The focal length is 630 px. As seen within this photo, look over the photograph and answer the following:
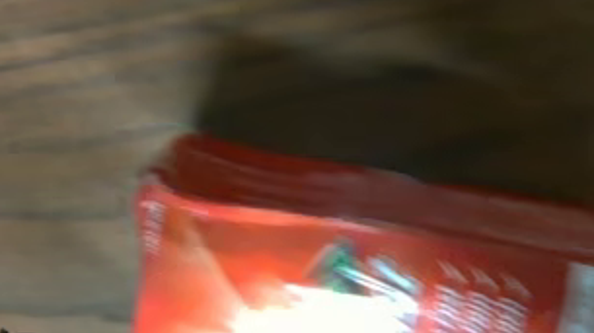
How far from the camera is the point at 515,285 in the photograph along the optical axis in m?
0.10

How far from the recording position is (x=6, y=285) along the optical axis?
16.0 cm

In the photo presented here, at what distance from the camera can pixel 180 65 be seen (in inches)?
5.39

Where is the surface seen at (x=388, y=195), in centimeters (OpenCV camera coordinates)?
(1.7, 0.5, 11.3)

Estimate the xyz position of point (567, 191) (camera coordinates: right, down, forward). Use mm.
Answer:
(56, 5, 125)

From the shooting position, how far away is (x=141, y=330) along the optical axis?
0.387 ft

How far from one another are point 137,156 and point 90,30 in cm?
2.9

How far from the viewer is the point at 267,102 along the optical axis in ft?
0.44

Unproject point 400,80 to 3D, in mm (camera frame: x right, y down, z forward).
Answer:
(21, -17, 127)

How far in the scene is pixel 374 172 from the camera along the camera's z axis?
128 millimetres

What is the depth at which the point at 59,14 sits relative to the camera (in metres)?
0.14

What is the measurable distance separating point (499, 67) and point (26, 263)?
0.389 feet

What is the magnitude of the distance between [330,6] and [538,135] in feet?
0.16

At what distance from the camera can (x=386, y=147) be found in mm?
131

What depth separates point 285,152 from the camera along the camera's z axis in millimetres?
136

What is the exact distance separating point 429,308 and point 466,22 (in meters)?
0.06

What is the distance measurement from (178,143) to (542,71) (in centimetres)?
7.8

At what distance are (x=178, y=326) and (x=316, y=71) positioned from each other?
0.185 feet

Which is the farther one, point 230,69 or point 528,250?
point 230,69

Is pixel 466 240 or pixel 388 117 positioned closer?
pixel 466 240

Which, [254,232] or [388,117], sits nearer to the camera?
[254,232]
